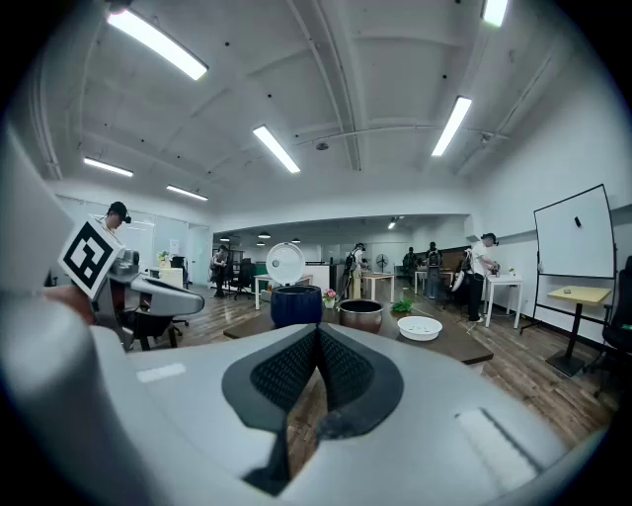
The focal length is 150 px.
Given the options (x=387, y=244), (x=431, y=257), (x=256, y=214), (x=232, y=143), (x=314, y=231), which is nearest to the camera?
(x=232, y=143)

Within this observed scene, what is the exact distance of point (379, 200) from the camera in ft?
10.605

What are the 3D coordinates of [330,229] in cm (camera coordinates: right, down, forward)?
(43.9, -84.6, 569.8)

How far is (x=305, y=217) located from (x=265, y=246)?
2.865 meters

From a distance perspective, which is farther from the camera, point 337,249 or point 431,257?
point 337,249

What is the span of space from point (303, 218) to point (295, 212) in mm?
303

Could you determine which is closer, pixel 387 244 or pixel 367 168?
pixel 367 168

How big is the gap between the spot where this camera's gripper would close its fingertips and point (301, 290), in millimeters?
827

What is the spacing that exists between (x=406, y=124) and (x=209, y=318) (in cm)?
490.2

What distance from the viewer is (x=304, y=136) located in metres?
2.596

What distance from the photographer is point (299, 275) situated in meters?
0.970

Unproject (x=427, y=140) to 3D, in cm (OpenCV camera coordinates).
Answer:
(210.5, -216.0, 212.0)

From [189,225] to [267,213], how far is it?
322.1 centimetres

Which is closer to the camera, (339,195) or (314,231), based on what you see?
(339,195)

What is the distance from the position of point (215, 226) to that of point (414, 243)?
24.402 feet

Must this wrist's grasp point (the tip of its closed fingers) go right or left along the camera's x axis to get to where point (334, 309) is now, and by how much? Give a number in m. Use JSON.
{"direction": "right", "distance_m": 0.119}

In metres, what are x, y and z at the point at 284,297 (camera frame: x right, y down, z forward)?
(-0.161, 0.220, 0.681)

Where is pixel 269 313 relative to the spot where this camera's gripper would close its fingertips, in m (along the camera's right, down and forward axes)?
(-0.323, 0.359, 0.813)

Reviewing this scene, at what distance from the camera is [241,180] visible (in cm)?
414.6

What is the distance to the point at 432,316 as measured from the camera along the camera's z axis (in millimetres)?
748

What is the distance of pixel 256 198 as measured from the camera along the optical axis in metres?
4.358

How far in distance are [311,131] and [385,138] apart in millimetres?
1451

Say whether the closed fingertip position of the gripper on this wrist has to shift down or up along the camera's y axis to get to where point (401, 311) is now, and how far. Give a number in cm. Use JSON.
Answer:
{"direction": "down", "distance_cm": 36.3}

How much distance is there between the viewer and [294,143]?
2.785 metres

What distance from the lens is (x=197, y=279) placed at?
4.878 metres

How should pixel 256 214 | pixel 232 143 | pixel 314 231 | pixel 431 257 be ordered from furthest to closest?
1. pixel 314 231
2. pixel 256 214
3. pixel 431 257
4. pixel 232 143

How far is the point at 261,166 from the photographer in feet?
11.657
